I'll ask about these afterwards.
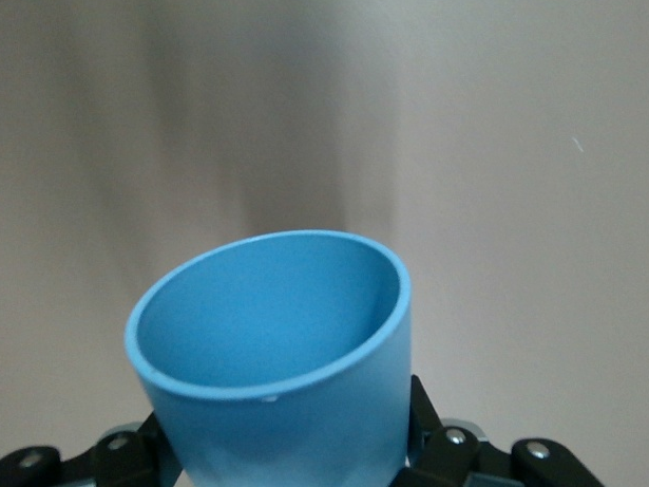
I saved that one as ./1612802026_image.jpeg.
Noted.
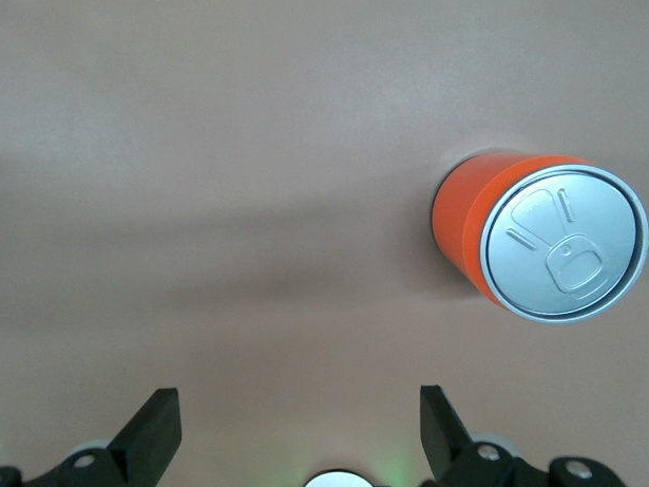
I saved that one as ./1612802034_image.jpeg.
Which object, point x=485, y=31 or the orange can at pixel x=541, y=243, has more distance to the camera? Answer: point x=485, y=31
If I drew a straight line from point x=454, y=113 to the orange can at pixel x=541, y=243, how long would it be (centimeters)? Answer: 25.2cm
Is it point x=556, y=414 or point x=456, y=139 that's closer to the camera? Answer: point x=456, y=139
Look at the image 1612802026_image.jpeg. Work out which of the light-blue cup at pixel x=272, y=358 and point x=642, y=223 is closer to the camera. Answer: the light-blue cup at pixel x=272, y=358
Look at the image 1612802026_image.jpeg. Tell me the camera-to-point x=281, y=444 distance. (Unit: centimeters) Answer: 8.9cm
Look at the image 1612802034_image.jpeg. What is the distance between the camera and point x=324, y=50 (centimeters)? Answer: 56.4cm
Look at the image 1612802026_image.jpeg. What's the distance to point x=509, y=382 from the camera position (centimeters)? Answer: 27.3cm
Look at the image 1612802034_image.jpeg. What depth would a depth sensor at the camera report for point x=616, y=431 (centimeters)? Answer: 67.0cm
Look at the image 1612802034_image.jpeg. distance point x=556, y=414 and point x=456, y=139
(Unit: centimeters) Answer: 48.4cm
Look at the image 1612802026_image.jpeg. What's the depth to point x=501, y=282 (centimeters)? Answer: 26.5cm
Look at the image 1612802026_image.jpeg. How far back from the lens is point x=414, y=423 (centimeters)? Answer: 12.7cm
